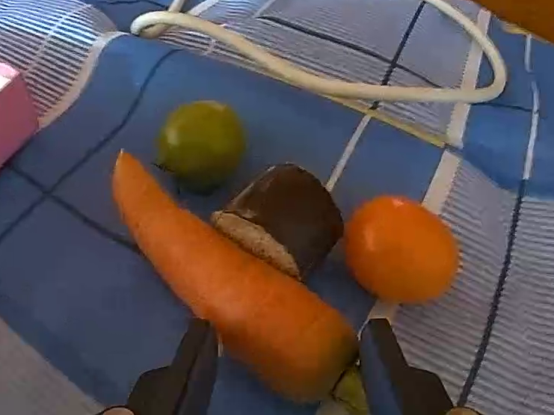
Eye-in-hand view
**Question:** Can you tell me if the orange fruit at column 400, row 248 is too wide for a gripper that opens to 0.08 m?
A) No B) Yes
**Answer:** A)

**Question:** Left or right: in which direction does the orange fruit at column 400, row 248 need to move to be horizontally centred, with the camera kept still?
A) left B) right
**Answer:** A)

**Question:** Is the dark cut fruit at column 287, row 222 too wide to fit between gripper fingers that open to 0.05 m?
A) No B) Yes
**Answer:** A)

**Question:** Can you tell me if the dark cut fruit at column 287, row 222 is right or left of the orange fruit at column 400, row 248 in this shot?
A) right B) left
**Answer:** B)

